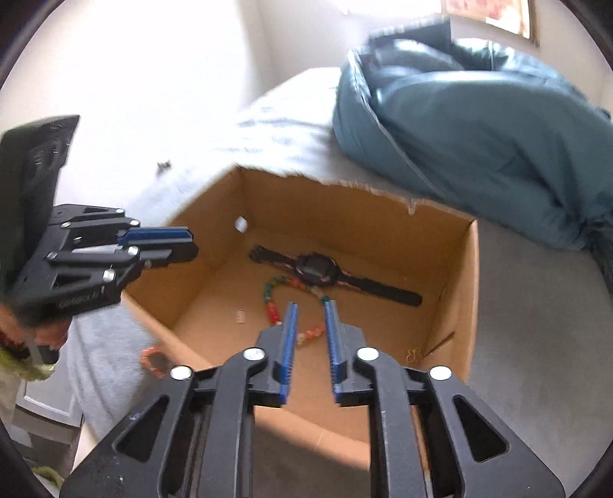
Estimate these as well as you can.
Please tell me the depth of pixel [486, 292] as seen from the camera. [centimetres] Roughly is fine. Roughly 26 cm from the viewpoint.
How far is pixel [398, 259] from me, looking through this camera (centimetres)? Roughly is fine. That's 28 cm.
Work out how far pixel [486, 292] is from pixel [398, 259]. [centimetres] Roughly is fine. Roughly 14 cm.
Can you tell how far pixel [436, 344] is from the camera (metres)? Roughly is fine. Roughly 0.19 m.
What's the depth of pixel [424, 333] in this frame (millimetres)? 241 mm or so.
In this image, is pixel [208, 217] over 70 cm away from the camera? no
